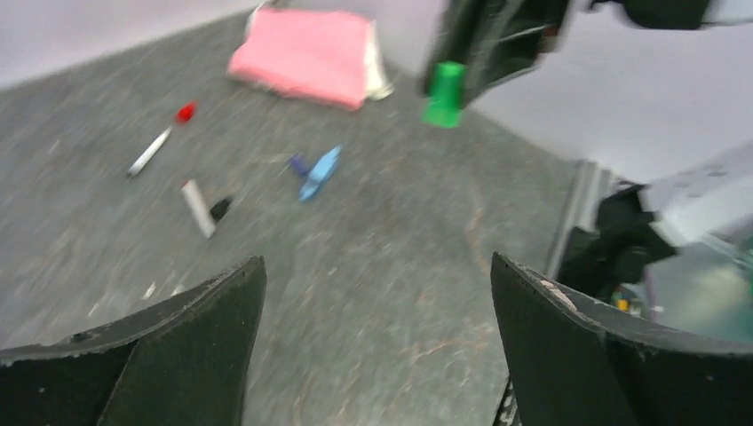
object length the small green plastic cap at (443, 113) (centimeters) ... 3
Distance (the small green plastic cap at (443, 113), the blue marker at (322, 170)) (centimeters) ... 34
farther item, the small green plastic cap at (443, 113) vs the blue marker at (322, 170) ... blue marker
